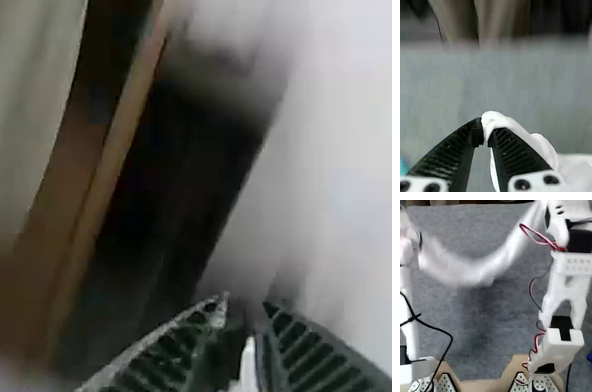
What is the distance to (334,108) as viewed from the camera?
815 millimetres

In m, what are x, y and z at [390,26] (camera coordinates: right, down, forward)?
(0.235, -0.207, 0.737)

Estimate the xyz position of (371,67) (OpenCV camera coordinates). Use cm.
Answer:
(22.0, -16.1, 76.0)

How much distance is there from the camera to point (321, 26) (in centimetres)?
82.7

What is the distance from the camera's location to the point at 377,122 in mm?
749

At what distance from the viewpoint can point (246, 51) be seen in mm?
914

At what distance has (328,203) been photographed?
2.710ft

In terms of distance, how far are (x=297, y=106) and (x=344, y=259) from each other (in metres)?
0.230

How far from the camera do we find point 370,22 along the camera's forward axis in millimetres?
763

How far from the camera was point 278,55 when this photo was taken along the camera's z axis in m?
0.891

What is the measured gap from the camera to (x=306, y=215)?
33.97 inches

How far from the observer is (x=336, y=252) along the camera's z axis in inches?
32.04

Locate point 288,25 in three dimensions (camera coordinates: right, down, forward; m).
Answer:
(0.131, -0.241, 0.869)
